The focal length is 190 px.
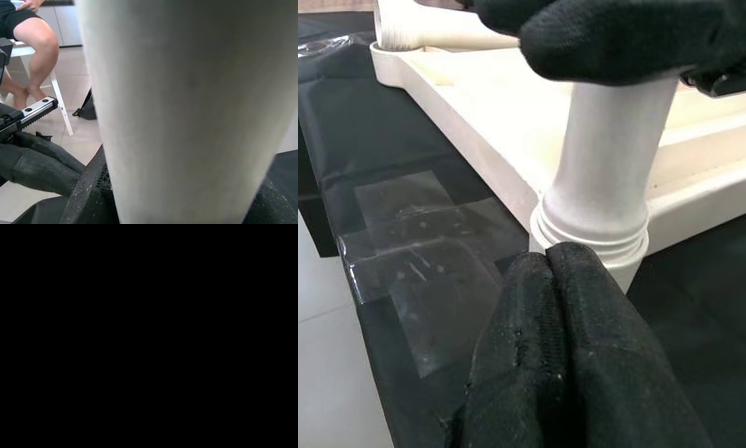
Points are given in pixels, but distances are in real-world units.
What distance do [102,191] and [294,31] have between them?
2.70 inches

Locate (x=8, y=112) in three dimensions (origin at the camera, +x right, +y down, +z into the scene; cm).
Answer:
(-11.7, 0.1, 15.2)

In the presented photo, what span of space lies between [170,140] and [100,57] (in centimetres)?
2.7

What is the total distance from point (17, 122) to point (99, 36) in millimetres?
151

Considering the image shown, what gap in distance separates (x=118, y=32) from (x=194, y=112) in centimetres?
2.6

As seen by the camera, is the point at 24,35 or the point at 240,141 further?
the point at 24,35

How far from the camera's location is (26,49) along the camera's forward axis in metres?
0.89

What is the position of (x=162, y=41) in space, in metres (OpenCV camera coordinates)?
(0.003, -0.015, 0.039)

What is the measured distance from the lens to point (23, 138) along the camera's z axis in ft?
0.52

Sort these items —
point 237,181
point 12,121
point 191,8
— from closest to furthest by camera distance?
1. point 191,8
2. point 237,181
3. point 12,121

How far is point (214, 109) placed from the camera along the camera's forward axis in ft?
0.15

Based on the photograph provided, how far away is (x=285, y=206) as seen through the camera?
0.200ft

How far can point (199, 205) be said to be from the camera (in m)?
0.06

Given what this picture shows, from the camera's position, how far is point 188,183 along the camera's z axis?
5.6cm

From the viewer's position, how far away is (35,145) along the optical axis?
0.535 ft

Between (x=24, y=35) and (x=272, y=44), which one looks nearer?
(x=272, y=44)

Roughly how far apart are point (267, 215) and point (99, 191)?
0.06 metres

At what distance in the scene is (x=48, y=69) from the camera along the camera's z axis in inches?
37.36

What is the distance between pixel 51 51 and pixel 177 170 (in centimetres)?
103.0

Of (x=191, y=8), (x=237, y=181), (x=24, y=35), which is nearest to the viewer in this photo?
(x=191, y=8)

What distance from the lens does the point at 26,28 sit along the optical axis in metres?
0.85

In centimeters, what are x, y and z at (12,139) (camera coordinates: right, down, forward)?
(-11.5, 2.3, 15.3)

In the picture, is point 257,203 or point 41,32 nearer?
point 257,203
